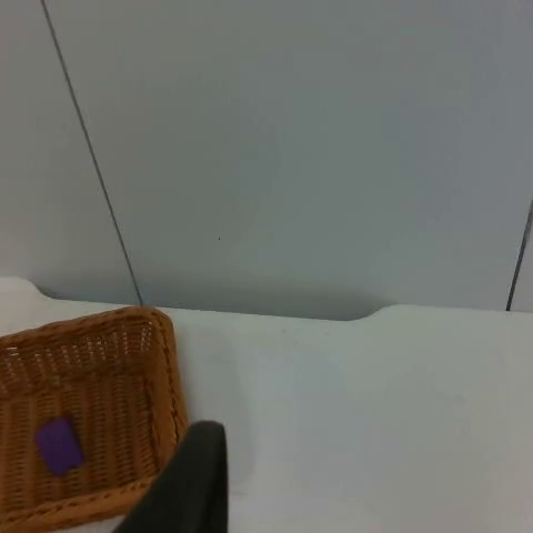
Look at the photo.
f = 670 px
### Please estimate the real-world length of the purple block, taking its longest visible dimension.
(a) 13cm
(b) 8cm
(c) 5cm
(c) 5cm

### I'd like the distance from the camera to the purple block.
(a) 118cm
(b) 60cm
(b) 60cm

